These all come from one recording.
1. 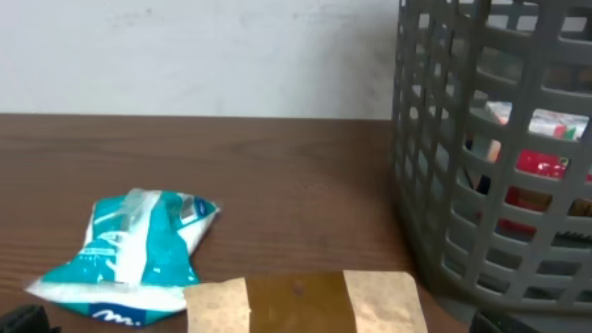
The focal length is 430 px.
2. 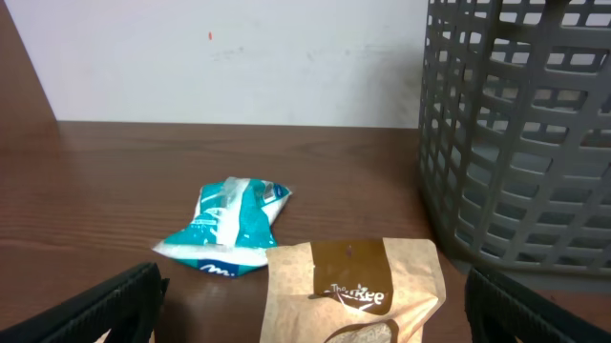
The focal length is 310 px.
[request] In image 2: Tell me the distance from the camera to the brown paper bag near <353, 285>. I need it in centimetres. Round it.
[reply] 26 centimeters
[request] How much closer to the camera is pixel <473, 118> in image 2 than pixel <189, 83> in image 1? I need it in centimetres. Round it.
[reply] 36 centimeters
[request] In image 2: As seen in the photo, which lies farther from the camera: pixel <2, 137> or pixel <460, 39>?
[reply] Pixel <2, 137>
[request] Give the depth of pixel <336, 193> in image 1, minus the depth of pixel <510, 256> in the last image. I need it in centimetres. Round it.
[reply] 20 centimeters
